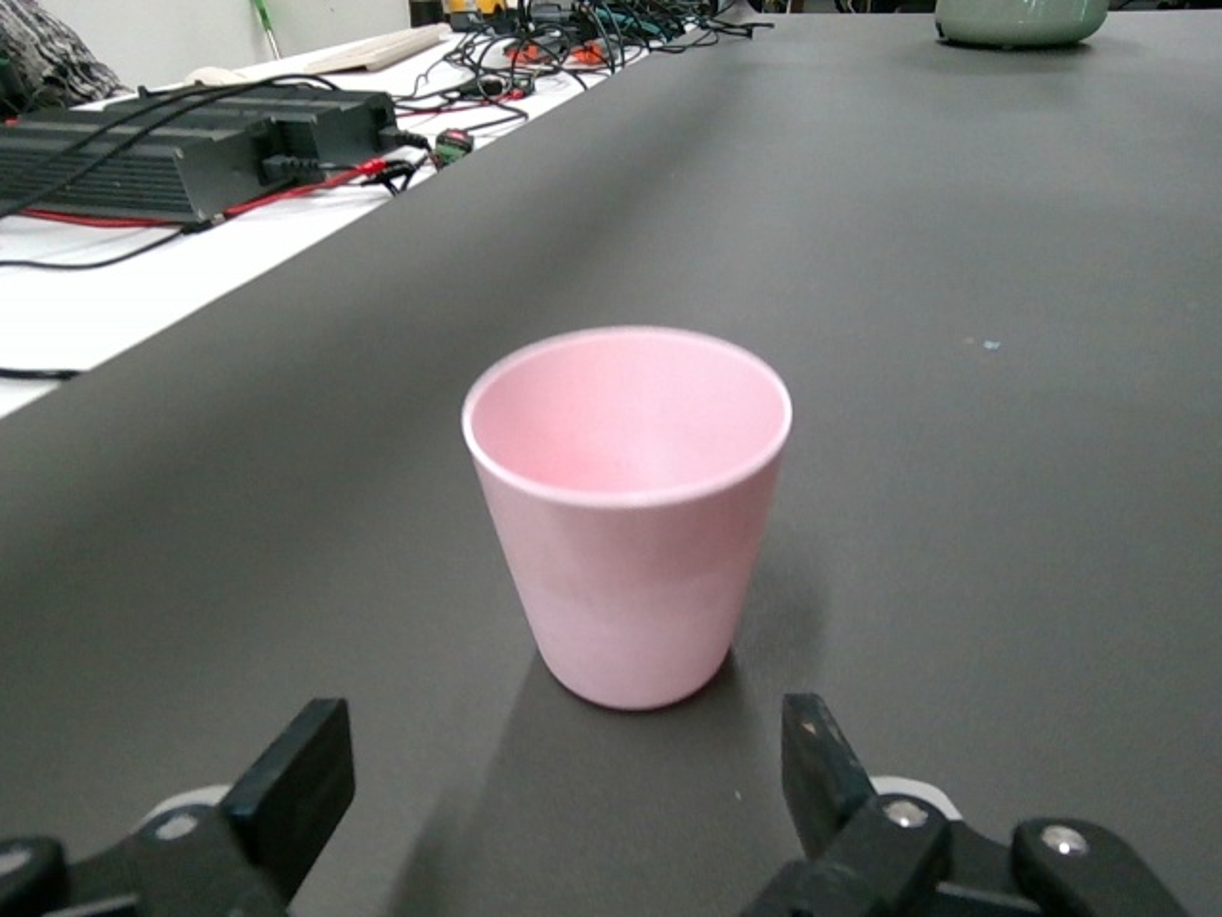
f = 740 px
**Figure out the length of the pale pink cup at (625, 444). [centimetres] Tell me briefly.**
The longest visible dimension of the pale pink cup at (625, 444) is 9.9 centimetres.

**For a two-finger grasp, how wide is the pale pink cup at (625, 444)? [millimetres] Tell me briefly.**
The pale pink cup at (625, 444) is roughly 67 millimetres across.

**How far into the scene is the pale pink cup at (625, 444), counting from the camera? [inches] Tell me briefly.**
The distance between the lens and the pale pink cup at (625, 444) is 8.5 inches.

